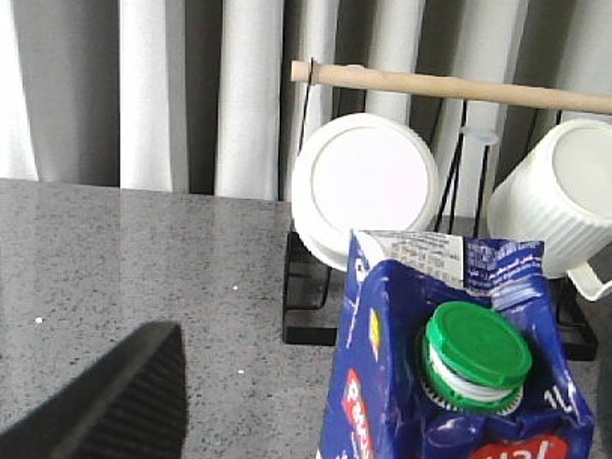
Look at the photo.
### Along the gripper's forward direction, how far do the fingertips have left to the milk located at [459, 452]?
About 5.7 centimetres.

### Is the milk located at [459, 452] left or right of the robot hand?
Right.

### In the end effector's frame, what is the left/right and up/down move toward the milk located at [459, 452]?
1.5 centimetres right, 6.1 centimetres down.

